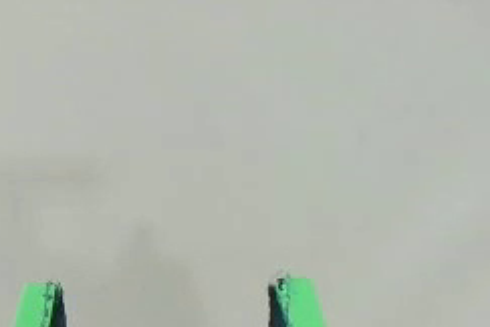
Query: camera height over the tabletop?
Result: 359 millimetres
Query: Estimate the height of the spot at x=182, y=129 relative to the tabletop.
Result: 0 millimetres
